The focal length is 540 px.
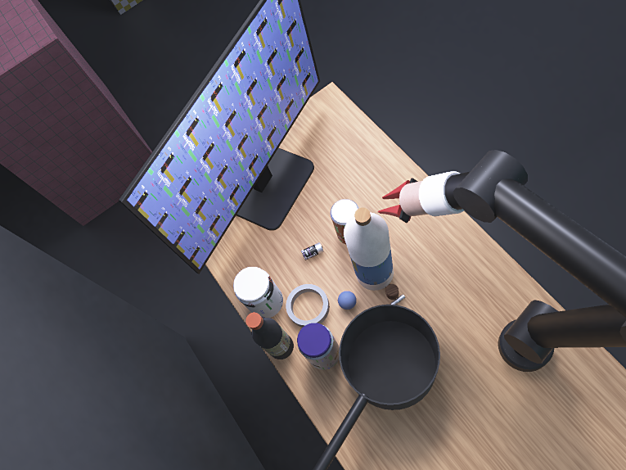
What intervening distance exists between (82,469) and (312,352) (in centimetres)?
45.2

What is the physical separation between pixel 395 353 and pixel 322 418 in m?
0.211

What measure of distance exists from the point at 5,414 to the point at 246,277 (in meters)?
0.531

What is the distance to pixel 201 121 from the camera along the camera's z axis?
104.6 cm

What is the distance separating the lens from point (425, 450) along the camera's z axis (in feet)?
3.619

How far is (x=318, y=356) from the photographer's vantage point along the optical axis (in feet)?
3.573

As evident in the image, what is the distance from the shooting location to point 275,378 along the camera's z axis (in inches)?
79.91

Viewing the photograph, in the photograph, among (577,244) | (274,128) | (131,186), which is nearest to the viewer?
(577,244)

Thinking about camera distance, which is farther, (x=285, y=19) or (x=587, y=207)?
(x=587, y=207)

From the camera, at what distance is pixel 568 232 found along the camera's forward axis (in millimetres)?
759

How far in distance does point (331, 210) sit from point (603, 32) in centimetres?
189.4

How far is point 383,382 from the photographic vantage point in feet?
3.831

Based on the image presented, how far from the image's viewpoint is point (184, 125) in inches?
39.54

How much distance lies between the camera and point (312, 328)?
1.105m

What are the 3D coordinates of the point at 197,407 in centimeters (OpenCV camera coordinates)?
(-35.5, 52.9, 166.3)

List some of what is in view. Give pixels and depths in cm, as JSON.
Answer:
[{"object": "pot", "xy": [384, 365], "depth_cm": 118.2}, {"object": "bottle", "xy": [270, 336], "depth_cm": 109.1}, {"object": "monitor", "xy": [233, 138], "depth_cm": 116.9}]

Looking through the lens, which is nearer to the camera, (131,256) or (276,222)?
(276,222)

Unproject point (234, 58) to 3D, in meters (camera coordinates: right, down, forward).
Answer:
(-0.154, -0.345, 1.060)
